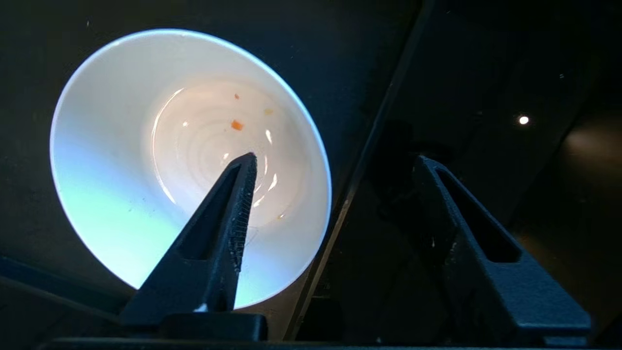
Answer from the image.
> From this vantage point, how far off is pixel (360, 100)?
Measured from the camera, pixel (360, 100) is 6.4 in away.
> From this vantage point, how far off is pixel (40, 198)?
Measured from the camera, pixel (40, 198) is 7.9 in away.
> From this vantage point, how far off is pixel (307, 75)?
Measured from the camera, pixel (307, 75) is 6.3 in away.
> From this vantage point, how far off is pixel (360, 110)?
Measured from the camera, pixel (360, 110) is 6.4 in away.
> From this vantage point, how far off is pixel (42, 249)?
Measured from the camera, pixel (42, 249) is 8.5 in away.
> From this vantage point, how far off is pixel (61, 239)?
Measured from the camera, pixel (61, 239) is 8.2 in away.
